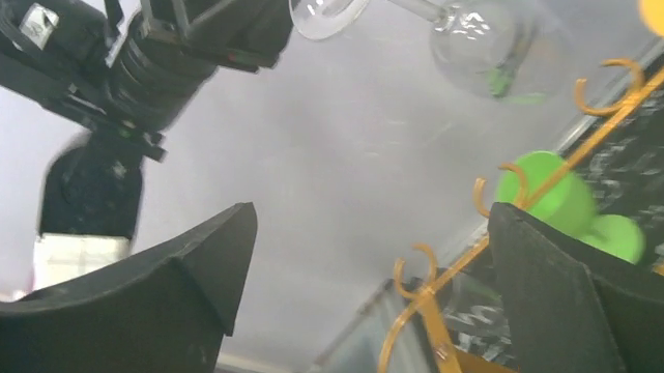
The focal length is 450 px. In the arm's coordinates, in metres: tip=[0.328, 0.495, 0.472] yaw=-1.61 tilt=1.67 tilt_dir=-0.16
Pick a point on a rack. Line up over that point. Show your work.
Rack: pixel (455, 362)
Spot straight below the gripper: below the image
Gap right in the image ≈ -0.060 m
Gap up in the image ≈ 0.004 m
Image right, in the arm's axes = (cos(yaw), sin(yaw)) = (cos(-1.61), sin(-1.61)) = (-0.039, -0.999)
Image up, in the arm's axes = (-sin(yaw), cos(yaw)) = (0.999, -0.039)
Move = gap right × image right + gap up × image up = -0.060 × (-0.039, -0.999) + 0.004 × (0.999, -0.039) = (0.006, 0.060) m
Target = tip + move = (0.328, 0.495) + (0.006, 0.060) = (0.334, 0.555) m
Length of the move = √(0.006² + 0.060²) = 0.060 m
Already lined up (within 0.02 m)? 0.060 ≥ 0.02, so no
